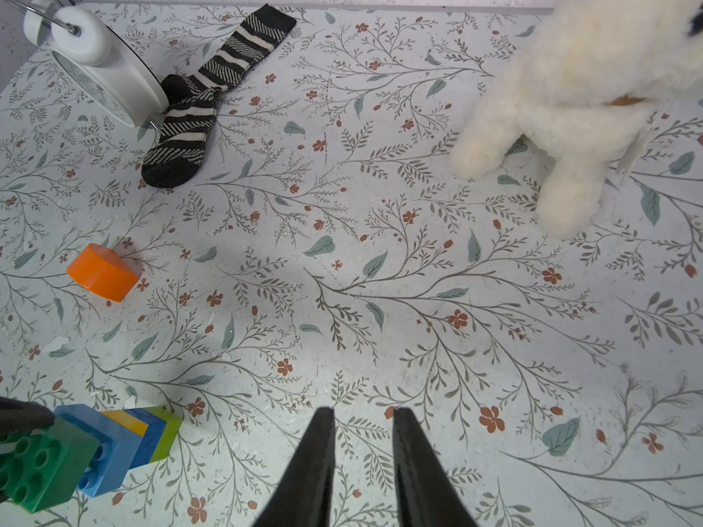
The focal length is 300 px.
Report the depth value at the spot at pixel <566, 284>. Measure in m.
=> Somewhere near 0.255 m.
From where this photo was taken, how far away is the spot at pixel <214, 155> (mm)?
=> Looks like 389 mm.
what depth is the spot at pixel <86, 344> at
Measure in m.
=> Close to 0.332 m.
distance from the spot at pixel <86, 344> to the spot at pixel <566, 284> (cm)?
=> My estimate is 48.8 cm.
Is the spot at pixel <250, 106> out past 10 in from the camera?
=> yes
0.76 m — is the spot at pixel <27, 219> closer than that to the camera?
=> yes
